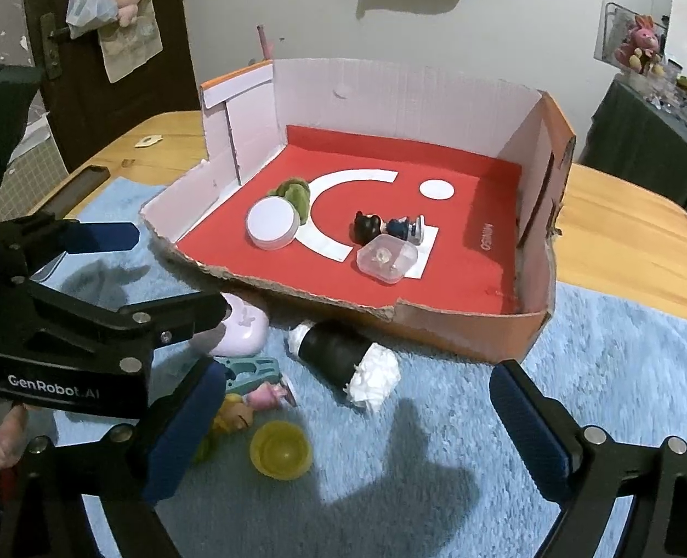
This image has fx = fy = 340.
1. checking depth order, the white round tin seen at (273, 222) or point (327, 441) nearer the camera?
Point (327, 441).
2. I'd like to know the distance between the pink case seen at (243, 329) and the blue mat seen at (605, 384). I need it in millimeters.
Roughly 225 millimeters.
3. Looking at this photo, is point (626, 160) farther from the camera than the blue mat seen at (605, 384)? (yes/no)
Yes.
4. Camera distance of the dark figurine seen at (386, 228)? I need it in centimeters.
Roughly 25.2 centimeters.
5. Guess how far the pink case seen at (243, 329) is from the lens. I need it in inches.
Roughly 7.2 inches.
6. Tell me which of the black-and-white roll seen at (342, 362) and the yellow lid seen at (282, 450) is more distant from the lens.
The black-and-white roll.
